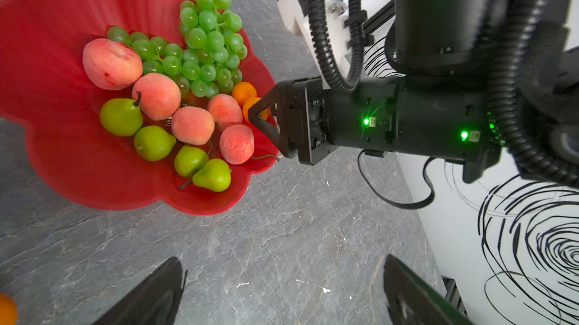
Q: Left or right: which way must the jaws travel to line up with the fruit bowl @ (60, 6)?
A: Left
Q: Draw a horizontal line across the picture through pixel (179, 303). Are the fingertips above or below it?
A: Above
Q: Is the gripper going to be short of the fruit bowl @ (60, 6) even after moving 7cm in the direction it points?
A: Yes
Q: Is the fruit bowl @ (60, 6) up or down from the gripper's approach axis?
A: Up
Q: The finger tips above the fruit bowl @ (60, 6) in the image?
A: No
